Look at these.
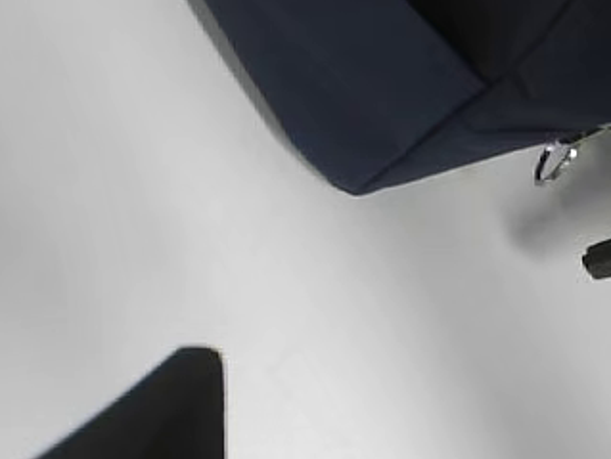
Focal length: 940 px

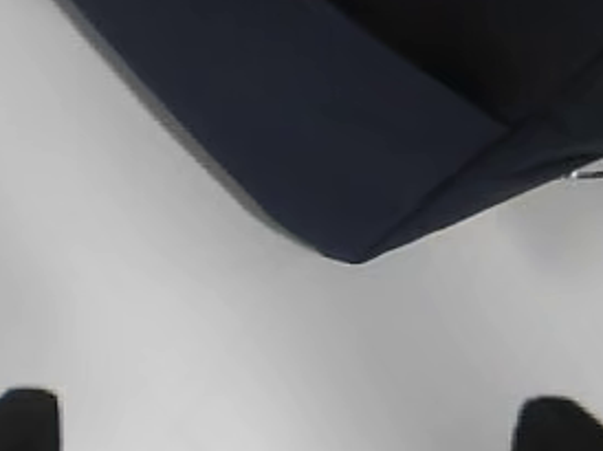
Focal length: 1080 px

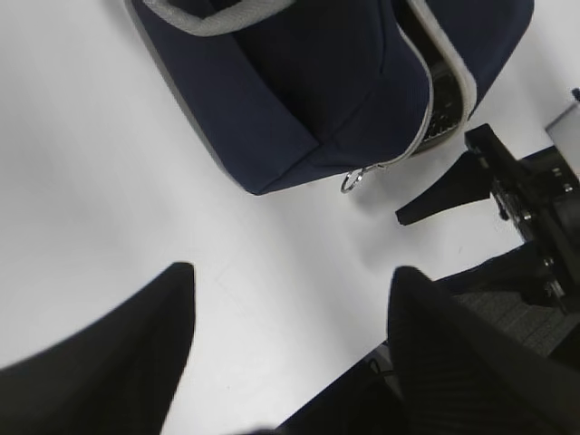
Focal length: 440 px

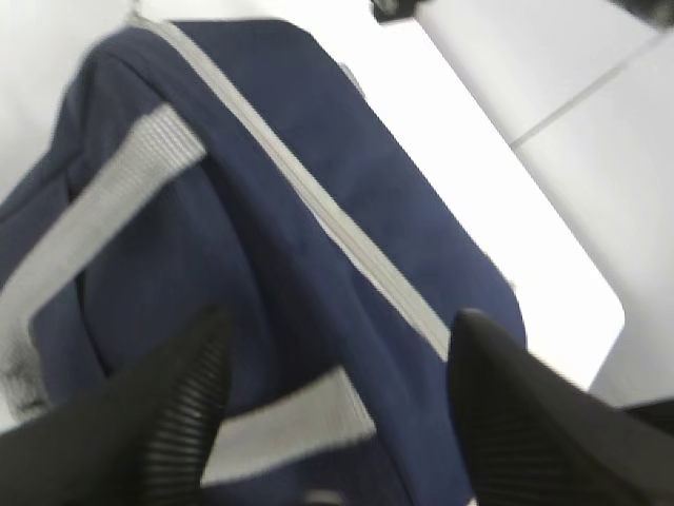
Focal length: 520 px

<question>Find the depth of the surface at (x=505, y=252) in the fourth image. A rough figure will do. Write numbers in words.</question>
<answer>fifty-five centimetres</answer>
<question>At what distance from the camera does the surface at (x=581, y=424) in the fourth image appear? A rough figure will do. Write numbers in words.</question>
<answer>seven centimetres</answer>
